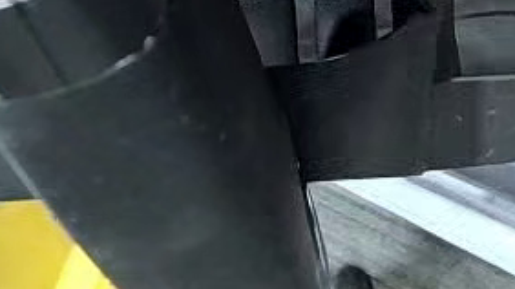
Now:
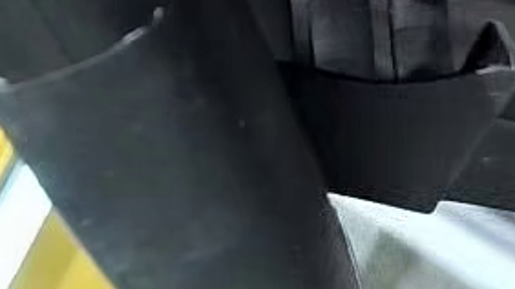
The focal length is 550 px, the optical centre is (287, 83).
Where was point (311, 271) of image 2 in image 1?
on the gripper
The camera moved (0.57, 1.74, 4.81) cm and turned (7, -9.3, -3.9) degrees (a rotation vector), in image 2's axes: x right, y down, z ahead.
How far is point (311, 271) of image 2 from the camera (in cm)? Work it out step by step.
In image 1: it moves with the camera, so can't triangulate
Depth by eye ≈ 8.2 cm
